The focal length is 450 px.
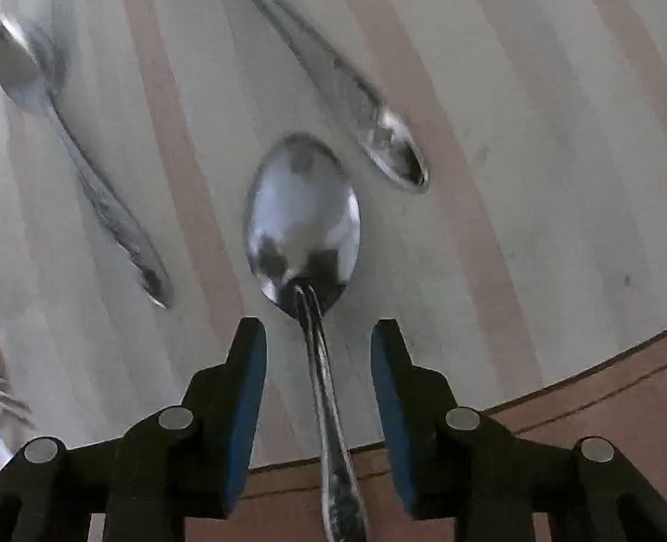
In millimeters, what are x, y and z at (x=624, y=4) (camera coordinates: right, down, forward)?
(87, -75, 96)

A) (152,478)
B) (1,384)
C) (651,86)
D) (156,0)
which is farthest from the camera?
(1,384)

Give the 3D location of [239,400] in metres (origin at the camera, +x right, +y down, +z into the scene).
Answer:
(-0.018, 0.026, 0.087)

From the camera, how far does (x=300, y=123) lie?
0.399 ft

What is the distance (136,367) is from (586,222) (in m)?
0.14

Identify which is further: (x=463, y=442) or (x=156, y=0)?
(x=156, y=0)

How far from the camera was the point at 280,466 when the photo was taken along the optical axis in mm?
129

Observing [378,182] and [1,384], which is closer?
[378,182]

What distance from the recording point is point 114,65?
0.449 ft

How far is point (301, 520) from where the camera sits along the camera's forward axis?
0.13 m

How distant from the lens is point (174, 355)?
136mm

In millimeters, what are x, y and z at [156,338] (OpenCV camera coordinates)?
(-57, 23, 138)

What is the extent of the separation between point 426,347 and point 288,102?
0.08 m

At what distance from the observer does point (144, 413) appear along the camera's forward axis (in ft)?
0.46

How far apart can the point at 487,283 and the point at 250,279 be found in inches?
2.55

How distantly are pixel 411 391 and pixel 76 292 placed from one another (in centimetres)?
12.3

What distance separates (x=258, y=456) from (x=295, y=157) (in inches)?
3.52

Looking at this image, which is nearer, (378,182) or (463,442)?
(463,442)

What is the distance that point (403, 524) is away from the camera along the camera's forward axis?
0.12m

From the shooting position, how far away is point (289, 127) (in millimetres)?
122

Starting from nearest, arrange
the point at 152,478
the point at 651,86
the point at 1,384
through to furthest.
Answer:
the point at 152,478 → the point at 651,86 → the point at 1,384

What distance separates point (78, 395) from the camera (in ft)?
0.49

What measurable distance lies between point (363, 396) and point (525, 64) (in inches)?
3.95
